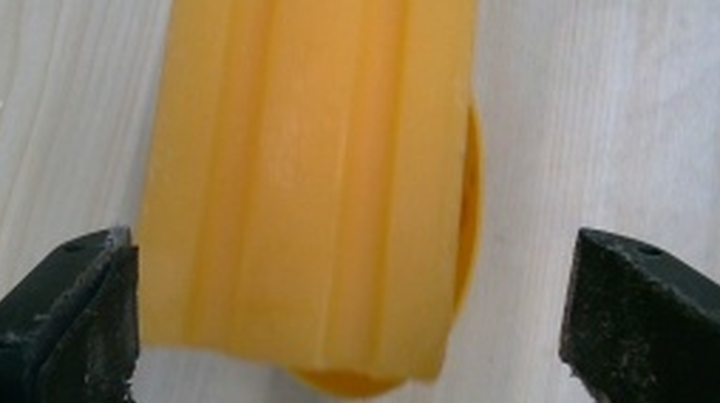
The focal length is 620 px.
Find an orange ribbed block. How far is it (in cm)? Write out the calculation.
Pixel: (299, 219)
Opposite edges: (153, 137), (464, 155)
Span in pixels = sqrt((464 - 153)**2 + (155 - 137)**2) = 312 px
Real span ~ 6.9 cm
Depth = focal length * real span / span in pixels = 620 * 6.9 / 312 = 13.7 cm
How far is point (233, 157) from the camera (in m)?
0.136
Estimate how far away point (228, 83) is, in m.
0.140
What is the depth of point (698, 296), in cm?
7.4
